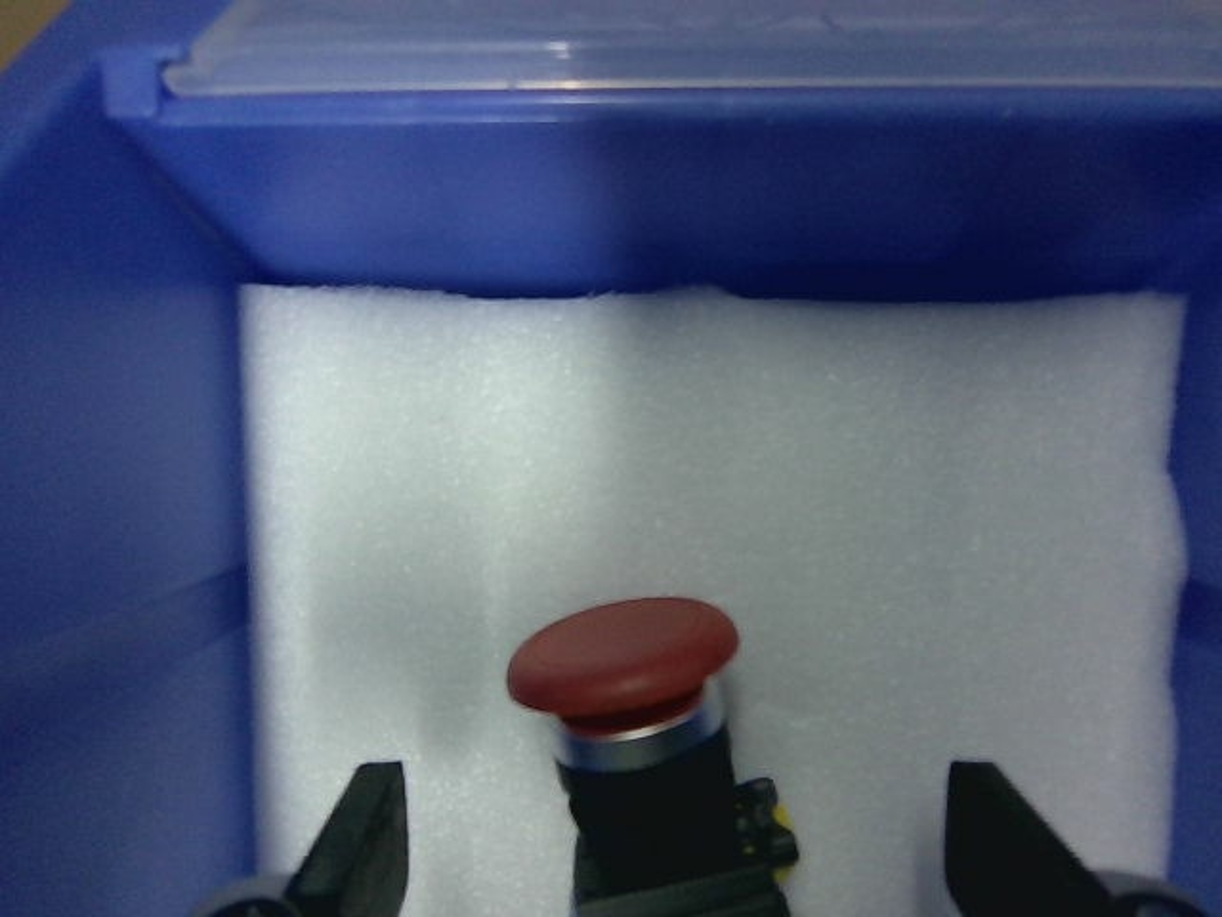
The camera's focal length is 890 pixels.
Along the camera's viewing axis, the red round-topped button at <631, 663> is 14.6 centimeters out.
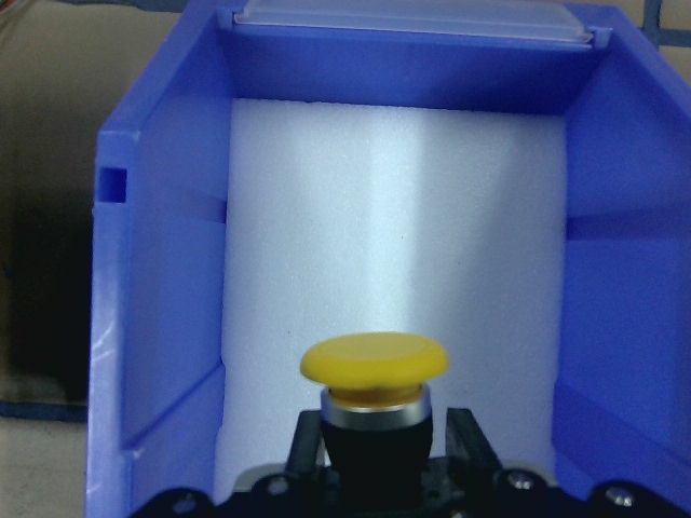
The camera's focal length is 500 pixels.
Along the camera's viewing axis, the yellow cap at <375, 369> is 13.5 centimeters out.
